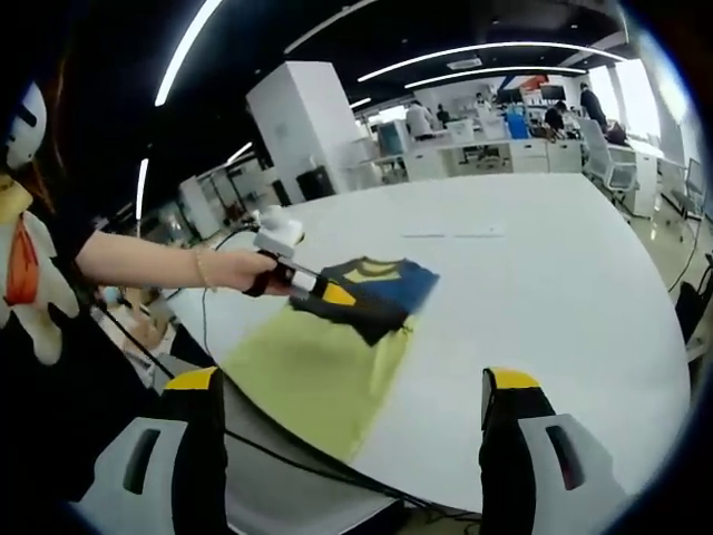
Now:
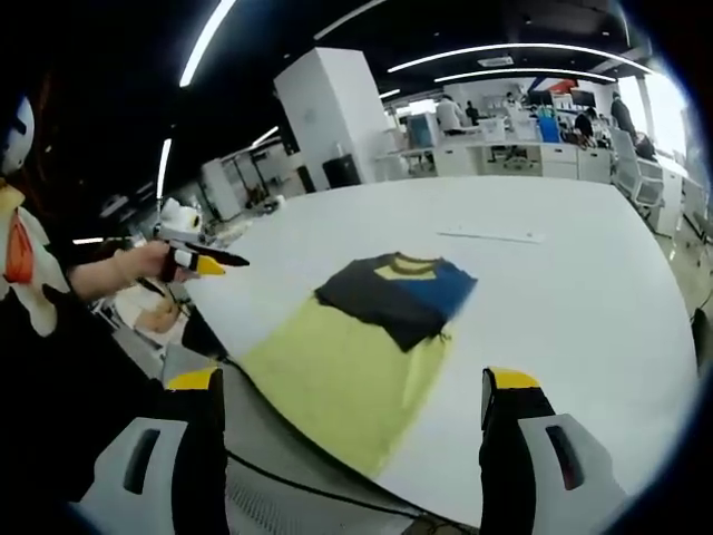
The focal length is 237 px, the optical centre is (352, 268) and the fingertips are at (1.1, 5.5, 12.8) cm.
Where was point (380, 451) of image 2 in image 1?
[352, 438]
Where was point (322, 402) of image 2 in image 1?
[297, 397]
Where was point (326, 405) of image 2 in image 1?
[302, 398]
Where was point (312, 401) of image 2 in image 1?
[288, 396]
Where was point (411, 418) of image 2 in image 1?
[378, 405]
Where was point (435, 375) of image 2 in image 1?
[398, 364]
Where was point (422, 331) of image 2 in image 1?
[386, 326]
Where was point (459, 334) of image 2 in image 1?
[420, 327]
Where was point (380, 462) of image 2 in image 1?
[353, 447]
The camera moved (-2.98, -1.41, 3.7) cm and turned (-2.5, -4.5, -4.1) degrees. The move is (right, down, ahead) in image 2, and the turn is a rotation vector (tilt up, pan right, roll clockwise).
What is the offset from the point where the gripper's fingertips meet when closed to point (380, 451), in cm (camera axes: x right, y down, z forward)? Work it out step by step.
Same point in image 1: (352, 438)
Lens distortion: too large to triangulate
Estimated depth ≈ 22.5 cm
Right of the camera ≈ 3.4 cm
Down from the camera ≈ 22.6 cm
From the fingertips = (right, down, depth) − fingertips = (3.4, 22.6, 22.5) − (1.1, 5.5, 12.8) = (2.3, 17.1, 9.7) cm
Would closing now pinch that exact spot? no
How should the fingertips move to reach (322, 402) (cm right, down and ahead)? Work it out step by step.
Same point in image 1: (297, 397)
Lens distortion: large, but it has little effect on this depth
Without the rotation = (297, 397) rotated by (2.5, 4.5, 4.1) degrees = (309, 379)
Shift in y = 379 − 402 = -23 px
Pixels from centre = 379 − 268 = 111 px
Depth = (focal length × move down − pixels from centre × move ahead) ÷ shift = (237 × (-1.41) − 111 × 3.7) ÷ (-23) = (-334.17 − 410.7) ÷ (-23) = -744.87 ÷ (-23) = 32.4 cm
Right of the camera ≈ -4.7 cm
Down from the camera ≈ 20.9 cm
From the fingertips = (right, down, depth) − fingertips = (-4.7, 20.9, 32.4) − (1.1, 5.5, 12.8) = (-5.8, 15.4, 19.6) cm
Would closing now pinch that exact spot? no
